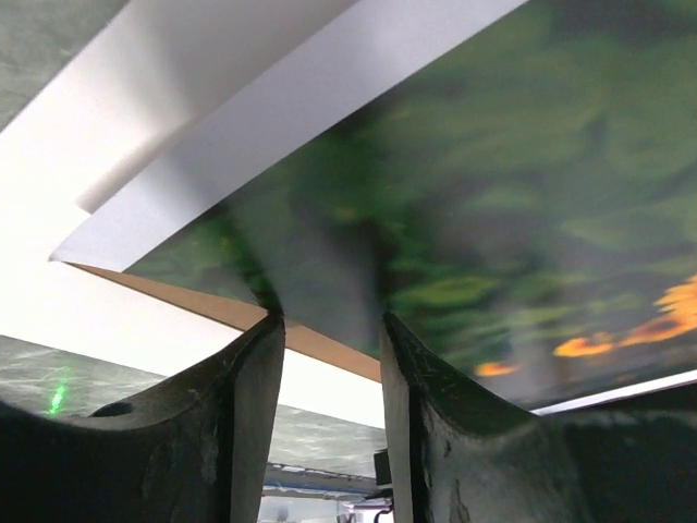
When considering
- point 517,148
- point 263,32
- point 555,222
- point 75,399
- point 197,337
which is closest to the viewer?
point 263,32

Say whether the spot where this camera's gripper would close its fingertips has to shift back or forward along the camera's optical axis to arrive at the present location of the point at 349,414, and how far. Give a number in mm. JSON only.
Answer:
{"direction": "forward", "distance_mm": 117}

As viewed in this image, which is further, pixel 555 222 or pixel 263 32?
pixel 555 222

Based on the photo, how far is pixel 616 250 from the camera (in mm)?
131

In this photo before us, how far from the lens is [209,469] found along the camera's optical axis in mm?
78

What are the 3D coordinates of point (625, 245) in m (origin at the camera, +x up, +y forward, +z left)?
(0.004, 0.129, -0.076)

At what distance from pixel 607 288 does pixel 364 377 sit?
0.345 feet

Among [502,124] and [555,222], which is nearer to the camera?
[502,124]

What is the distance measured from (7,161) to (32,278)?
44 mm

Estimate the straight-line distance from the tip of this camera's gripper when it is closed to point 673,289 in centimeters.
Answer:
11.7

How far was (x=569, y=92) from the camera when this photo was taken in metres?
0.082

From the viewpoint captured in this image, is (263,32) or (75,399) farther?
(75,399)

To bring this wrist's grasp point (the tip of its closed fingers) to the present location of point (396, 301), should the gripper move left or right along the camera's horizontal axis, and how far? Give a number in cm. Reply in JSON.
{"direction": "right", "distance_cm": 2.1}

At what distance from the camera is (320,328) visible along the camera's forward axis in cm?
15.9

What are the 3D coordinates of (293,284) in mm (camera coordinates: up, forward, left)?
(-7, 131, 15)

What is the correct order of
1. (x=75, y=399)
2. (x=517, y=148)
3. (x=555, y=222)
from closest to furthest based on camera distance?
1. (x=517, y=148)
2. (x=555, y=222)
3. (x=75, y=399)

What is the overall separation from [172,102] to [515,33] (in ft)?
0.183

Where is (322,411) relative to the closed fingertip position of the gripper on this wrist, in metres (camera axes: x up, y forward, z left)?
(-0.063, 0.105, 0.007)

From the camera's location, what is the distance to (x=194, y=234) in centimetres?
10.7

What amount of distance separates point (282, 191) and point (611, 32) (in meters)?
0.063

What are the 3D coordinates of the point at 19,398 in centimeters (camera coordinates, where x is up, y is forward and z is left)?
(-5.7, 19.3, 13.7)

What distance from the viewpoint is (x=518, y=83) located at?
0.079m

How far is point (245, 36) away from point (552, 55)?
1.91 inches

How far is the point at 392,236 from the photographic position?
0.377 ft

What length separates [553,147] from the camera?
0.093 metres

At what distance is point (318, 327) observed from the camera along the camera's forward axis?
157mm
